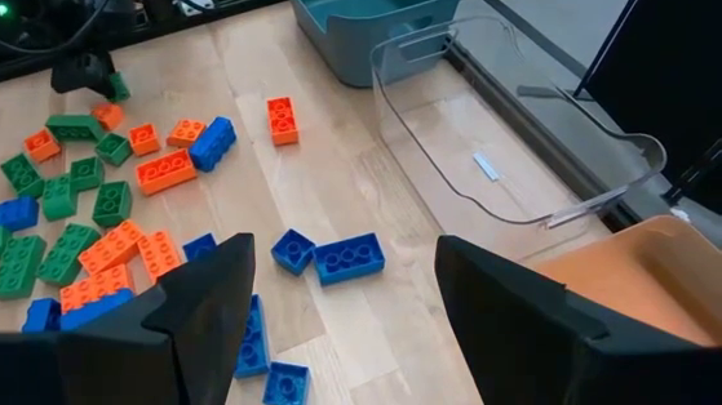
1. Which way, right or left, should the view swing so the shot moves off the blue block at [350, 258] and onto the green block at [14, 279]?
left
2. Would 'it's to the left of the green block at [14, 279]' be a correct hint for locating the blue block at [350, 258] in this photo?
no
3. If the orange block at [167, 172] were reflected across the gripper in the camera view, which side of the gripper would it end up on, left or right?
right
